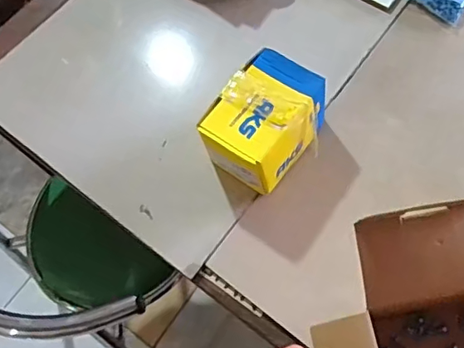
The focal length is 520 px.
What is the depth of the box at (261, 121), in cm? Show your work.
Opposite edges: (303, 66), (227, 173)
True size ≈ 17.0 cm
Size in pixels = √((303 - 227)² + (173 - 66)²) = 131 px
Depth = focal length × true size / size in pixels = 520 × 17.0 / 131 = 67.5 cm
